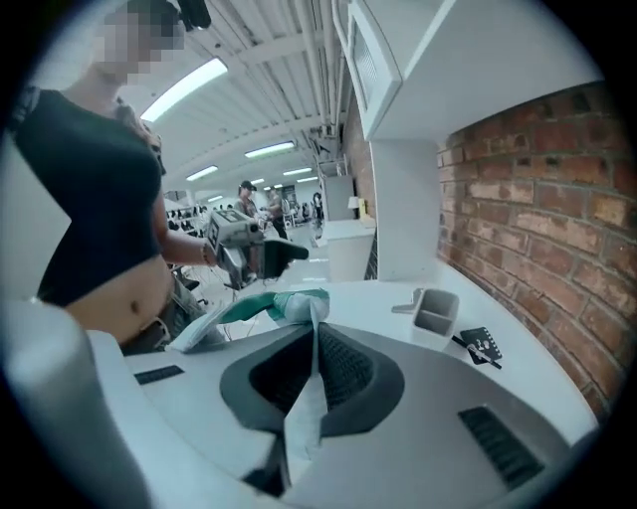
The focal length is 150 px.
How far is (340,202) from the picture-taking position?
8.268 ft

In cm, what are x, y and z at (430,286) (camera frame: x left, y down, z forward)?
(-40.8, 13.2, 46.2)

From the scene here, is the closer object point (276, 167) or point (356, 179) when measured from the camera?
point (356, 179)

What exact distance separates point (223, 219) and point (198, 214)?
14.120 ft

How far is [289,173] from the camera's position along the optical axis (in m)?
3.54

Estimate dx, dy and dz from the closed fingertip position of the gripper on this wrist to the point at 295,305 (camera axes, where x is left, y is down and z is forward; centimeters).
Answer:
(1.0, -1.1, 0.3)

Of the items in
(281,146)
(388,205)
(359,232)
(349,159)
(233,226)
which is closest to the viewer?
(233,226)

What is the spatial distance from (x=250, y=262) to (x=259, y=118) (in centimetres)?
324.9

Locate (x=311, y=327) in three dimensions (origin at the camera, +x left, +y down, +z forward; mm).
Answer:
(5, 56, 102)

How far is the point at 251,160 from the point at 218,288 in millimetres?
3245

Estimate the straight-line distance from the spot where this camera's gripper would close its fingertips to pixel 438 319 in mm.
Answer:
341

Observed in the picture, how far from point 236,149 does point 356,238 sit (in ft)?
10.76

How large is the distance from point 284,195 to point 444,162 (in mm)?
3734

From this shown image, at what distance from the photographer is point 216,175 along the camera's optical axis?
3.51m

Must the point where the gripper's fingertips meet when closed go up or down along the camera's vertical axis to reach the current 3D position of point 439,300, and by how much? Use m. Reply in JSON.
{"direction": "down", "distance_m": 0.075}

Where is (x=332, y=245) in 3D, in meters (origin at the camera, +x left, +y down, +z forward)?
(-0.146, -0.053, 1.441)

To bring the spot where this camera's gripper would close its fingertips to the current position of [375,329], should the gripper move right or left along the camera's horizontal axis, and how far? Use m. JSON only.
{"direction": "right", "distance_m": 0.157}

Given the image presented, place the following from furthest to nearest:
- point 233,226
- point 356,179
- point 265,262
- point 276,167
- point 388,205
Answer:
point 276,167 > point 356,179 > point 388,205 > point 265,262 > point 233,226

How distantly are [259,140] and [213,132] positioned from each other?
946 millimetres

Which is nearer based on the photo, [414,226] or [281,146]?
[414,226]

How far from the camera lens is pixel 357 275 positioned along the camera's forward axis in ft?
4.94

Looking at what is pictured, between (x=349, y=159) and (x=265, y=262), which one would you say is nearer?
(x=265, y=262)

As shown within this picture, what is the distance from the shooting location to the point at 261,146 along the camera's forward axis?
286.0 cm

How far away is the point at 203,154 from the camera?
2672mm

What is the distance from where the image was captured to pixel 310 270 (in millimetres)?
2651

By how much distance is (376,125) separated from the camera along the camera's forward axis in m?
0.31

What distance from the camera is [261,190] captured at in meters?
3.69
